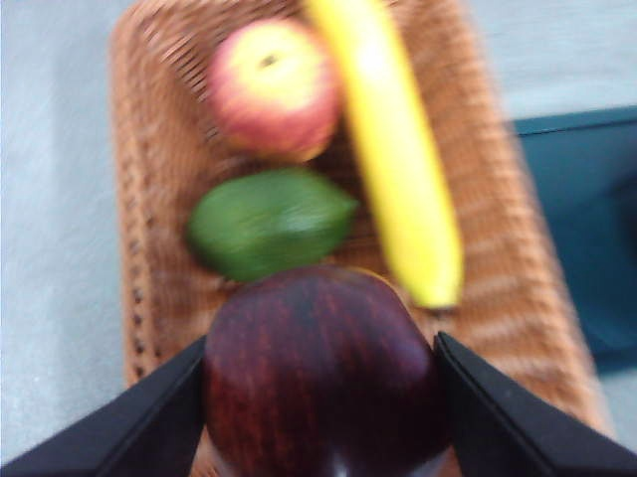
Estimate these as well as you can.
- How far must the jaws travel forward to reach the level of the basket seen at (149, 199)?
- 11 cm from the fingertips.
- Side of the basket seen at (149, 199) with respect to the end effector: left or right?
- The answer is left.
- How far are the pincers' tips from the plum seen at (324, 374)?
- It measures 3 cm.
